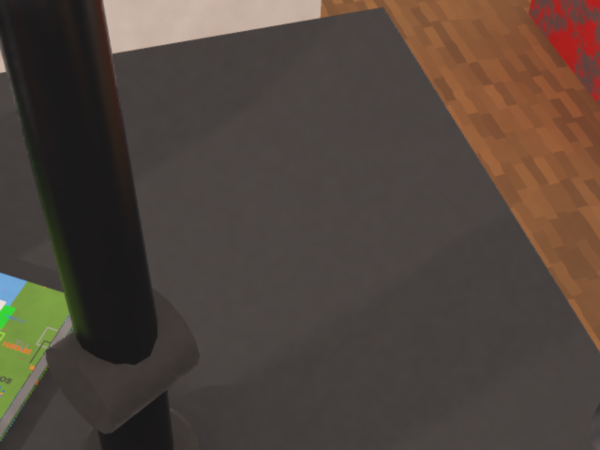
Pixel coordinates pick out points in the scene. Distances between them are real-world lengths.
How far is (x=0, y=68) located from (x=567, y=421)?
2.457 feet

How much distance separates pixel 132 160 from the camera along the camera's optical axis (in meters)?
0.842

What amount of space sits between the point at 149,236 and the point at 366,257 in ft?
0.537

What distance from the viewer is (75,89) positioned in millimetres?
406

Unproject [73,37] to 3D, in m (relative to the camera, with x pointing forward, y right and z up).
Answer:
(0.391, -0.085, 0.070)

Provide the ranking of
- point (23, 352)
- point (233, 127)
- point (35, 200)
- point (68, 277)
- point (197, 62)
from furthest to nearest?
point (197, 62) → point (233, 127) → point (35, 200) → point (23, 352) → point (68, 277)

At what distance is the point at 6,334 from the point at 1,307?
0.024m

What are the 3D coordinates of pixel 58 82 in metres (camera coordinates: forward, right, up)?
(0.401, -0.093, 0.055)

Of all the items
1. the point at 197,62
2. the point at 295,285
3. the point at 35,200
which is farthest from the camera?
the point at 197,62

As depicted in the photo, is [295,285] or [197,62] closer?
[295,285]

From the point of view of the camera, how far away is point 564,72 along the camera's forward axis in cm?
220.0

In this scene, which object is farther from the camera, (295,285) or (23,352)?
(295,285)

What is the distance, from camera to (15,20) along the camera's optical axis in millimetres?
382

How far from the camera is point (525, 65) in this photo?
2.214 metres

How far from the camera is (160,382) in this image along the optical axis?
1.781 ft

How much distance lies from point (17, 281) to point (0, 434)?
115 millimetres

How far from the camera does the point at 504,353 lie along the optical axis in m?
0.723

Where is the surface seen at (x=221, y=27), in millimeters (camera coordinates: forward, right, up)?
(1204, -90, 227)

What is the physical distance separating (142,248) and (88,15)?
13.4 centimetres

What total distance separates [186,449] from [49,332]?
0.141 metres

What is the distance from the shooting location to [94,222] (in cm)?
45.6

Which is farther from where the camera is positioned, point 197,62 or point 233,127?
point 197,62

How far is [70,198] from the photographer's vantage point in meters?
0.444
